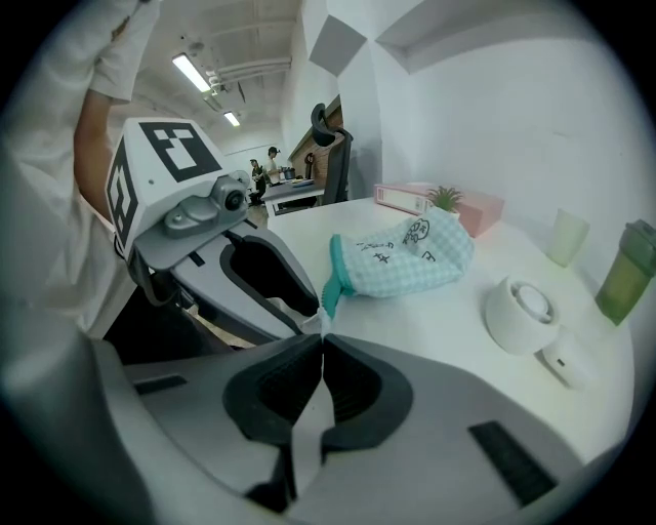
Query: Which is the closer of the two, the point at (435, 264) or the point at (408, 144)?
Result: the point at (435, 264)
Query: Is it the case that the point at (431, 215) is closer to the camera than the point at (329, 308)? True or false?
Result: false
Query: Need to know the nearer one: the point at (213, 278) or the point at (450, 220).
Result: the point at (213, 278)
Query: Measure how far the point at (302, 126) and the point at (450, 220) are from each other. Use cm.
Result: 285.6 cm
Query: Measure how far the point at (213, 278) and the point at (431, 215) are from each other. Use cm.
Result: 22.5 cm
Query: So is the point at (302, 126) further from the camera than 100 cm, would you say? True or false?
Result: true
